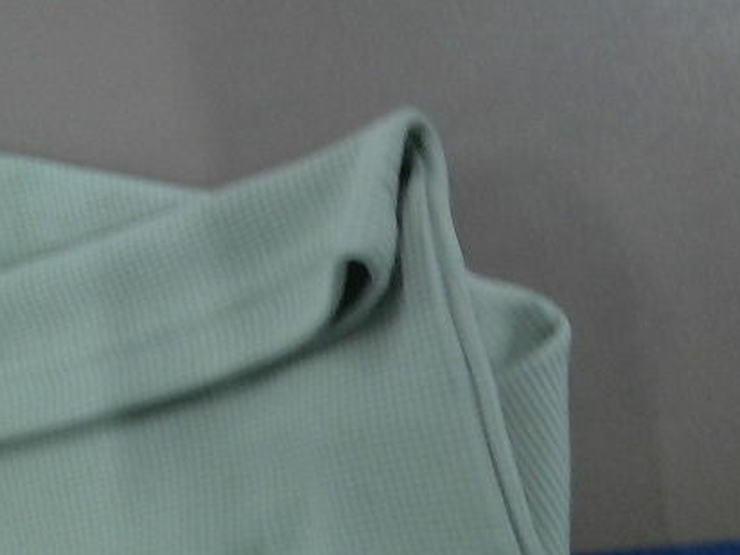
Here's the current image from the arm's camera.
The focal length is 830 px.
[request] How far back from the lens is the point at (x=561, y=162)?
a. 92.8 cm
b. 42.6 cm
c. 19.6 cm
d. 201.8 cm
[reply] c
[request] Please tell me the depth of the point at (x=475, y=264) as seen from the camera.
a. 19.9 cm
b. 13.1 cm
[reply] a
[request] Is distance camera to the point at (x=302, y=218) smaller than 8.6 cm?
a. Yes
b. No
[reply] b
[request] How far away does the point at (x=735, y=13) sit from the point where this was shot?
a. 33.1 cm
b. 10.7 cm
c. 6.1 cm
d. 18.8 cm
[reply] d
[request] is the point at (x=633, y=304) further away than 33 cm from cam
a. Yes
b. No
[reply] b
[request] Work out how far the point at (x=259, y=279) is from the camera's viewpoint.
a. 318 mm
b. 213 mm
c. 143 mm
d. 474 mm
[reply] b
